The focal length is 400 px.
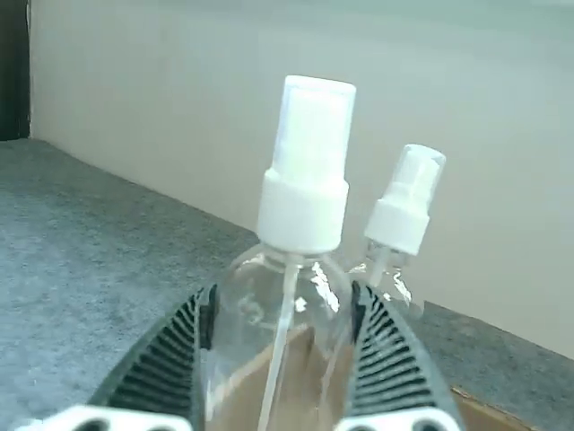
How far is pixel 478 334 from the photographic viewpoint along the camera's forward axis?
0.316 m

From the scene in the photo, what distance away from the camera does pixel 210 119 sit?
0.427 meters

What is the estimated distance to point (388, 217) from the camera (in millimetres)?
153

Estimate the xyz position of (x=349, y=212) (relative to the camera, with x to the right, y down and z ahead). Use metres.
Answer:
(0.048, -0.003, 0.373)

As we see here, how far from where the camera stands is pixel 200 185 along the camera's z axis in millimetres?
452

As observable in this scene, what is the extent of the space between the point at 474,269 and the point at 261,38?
0.280m

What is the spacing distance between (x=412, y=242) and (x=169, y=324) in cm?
9.4

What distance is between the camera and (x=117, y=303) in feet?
0.876

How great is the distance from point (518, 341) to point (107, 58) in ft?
1.691

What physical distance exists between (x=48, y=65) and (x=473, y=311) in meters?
0.584

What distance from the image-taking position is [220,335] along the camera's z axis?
0.377 feet

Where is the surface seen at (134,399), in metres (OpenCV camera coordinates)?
(-0.031, 0.035, 0.079)

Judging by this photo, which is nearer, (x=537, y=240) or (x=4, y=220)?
(x=537, y=240)

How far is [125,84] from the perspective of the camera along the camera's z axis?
18.70 inches

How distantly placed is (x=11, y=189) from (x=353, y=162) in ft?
1.117

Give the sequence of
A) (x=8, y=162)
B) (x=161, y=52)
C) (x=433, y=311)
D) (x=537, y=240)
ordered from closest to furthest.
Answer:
(x=537, y=240), (x=433, y=311), (x=161, y=52), (x=8, y=162)

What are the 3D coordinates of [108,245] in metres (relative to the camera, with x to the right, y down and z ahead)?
(-0.157, 0.025, 0.338)

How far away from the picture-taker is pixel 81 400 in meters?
0.191

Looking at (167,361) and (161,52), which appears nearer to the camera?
(167,361)

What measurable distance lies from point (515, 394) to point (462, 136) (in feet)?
0.603

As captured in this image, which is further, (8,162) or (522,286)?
(8,162)

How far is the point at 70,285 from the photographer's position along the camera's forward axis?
277mm

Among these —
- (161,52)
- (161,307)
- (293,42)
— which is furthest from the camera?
(161,52)
